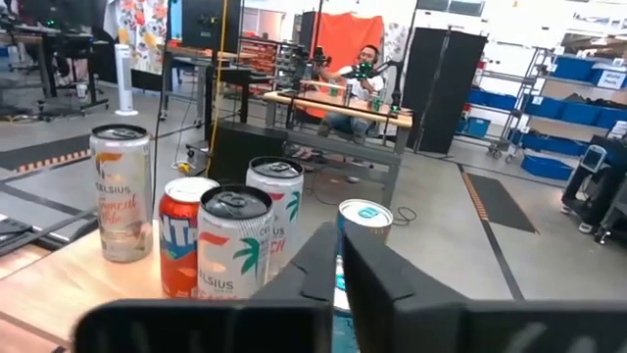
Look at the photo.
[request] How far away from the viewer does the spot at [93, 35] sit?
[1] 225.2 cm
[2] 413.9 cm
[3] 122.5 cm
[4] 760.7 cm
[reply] 2
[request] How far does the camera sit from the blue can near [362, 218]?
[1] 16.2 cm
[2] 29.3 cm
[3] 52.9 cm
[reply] 2
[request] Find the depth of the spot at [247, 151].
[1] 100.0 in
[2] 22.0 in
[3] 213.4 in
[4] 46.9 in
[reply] 1
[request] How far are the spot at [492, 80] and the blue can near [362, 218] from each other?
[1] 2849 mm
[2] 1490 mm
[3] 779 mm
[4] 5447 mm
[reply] 4
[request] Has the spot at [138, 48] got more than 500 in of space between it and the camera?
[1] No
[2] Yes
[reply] 1
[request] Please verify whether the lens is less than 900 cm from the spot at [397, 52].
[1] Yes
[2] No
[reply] 1
